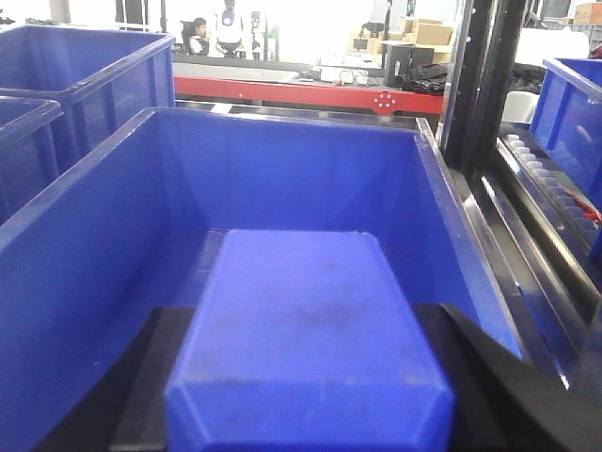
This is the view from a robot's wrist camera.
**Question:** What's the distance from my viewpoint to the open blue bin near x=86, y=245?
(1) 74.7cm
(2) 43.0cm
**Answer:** 2

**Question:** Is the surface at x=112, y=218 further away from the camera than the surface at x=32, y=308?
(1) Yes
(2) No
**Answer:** 1

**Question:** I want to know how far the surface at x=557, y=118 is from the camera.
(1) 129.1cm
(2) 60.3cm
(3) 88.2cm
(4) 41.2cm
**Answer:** 3

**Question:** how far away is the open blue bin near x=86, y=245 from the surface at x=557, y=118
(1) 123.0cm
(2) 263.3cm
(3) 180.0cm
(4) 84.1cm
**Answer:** 4

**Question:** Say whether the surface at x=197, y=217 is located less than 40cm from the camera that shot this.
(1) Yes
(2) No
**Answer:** 2

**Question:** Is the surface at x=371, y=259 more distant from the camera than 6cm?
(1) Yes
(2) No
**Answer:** 1

